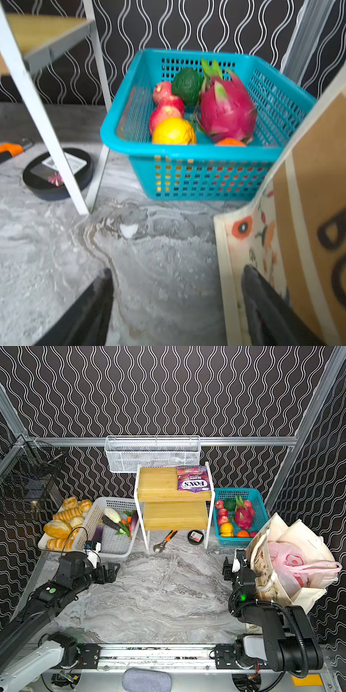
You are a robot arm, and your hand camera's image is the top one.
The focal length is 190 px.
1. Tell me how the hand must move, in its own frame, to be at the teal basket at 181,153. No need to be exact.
0 centimeters right, 3 centimeters up and 9 centimeters forward, relative to the hand.
